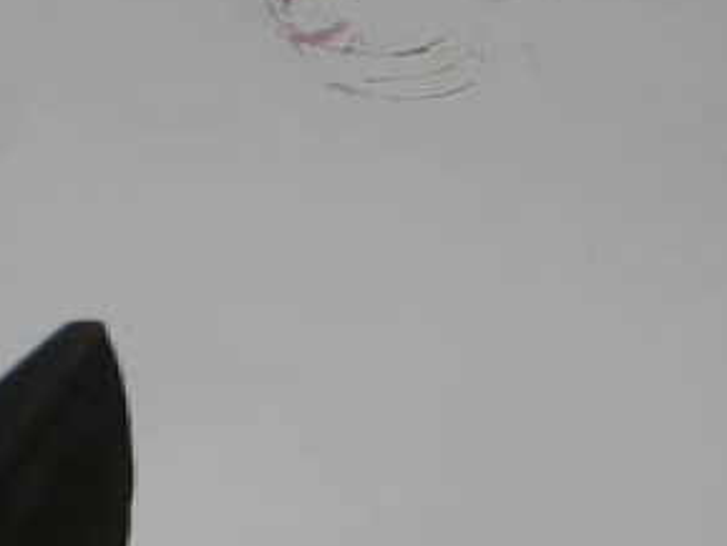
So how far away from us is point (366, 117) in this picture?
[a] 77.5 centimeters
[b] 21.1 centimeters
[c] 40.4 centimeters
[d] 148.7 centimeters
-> c
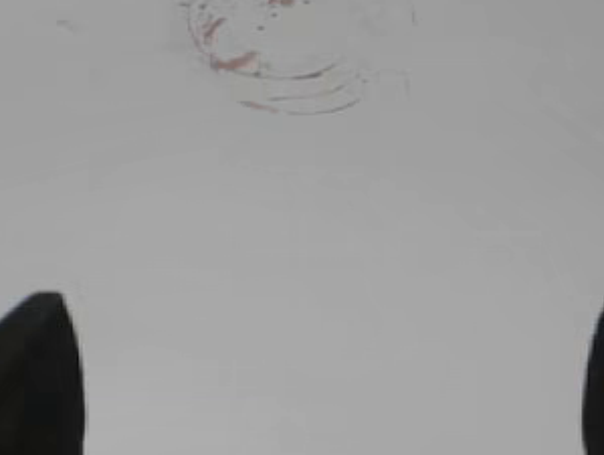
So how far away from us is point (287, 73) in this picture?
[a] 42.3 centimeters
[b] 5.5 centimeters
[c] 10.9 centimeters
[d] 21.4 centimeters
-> a
